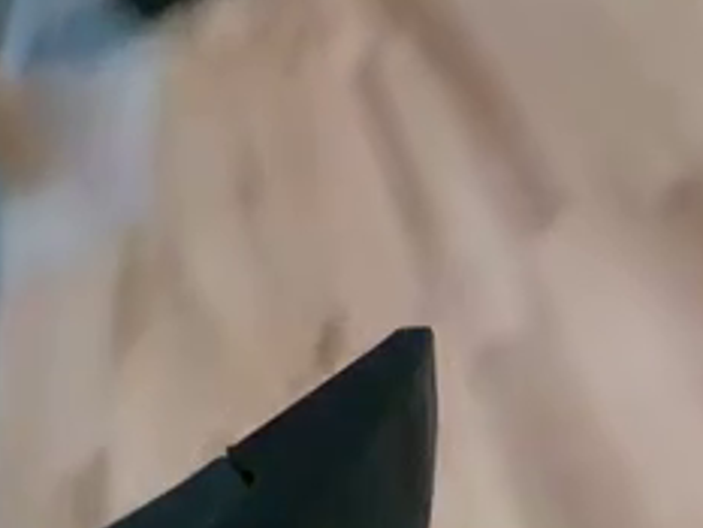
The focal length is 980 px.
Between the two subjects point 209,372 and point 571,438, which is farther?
point 209,372

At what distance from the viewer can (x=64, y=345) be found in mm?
704

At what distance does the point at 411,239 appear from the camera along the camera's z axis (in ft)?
1.918

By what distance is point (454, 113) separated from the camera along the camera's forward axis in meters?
0.625

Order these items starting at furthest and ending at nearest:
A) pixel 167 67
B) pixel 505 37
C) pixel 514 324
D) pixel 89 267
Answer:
1. pixel 167 67
2. pixel 89 267
3. pixel 505 37
4. pixel 514 324

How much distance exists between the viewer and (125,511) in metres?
0.590

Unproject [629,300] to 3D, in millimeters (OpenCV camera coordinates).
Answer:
(140, 19, 478)

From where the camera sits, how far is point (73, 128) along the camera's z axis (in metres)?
0.680

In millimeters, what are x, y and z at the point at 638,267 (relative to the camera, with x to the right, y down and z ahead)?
(147, 2, 485)

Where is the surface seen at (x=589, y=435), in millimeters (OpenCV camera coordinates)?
(112, 81, 451)

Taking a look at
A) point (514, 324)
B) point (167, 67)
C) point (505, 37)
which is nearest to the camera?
point (514, 324)

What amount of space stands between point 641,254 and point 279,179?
282 millimetres

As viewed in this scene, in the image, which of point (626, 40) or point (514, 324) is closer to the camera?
point (514, 324)

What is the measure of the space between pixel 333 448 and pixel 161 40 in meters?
0.839

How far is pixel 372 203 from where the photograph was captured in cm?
62.0

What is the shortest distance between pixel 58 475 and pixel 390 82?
1.054 ft

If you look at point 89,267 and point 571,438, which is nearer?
point 571,438

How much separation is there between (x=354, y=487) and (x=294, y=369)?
1.658 ft

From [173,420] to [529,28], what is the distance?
330mm

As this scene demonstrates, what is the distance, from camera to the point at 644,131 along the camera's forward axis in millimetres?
532

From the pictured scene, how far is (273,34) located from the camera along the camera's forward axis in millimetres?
792

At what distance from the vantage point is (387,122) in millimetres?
657

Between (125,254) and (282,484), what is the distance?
67.2 cm
